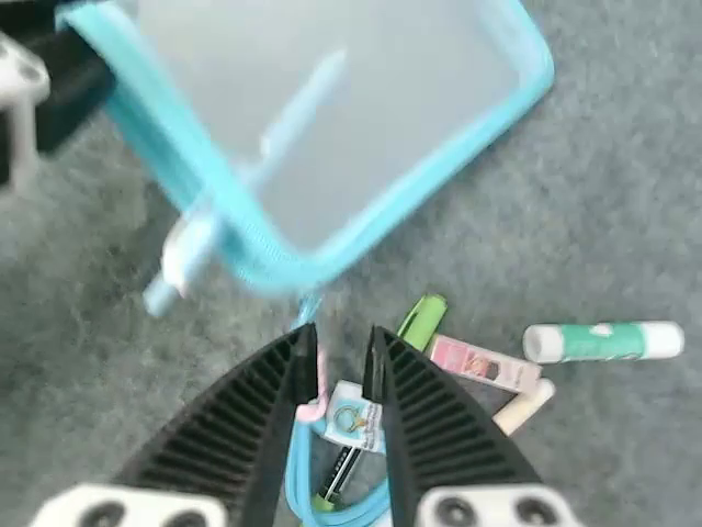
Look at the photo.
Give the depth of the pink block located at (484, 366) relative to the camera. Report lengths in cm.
around 25.3 centimeters
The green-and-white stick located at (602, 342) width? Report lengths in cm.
around 1.9 centimeters
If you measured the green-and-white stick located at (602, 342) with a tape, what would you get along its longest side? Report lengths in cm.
around 8.5 centimeters
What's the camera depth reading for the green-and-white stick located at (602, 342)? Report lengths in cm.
around 25.8 centimeters
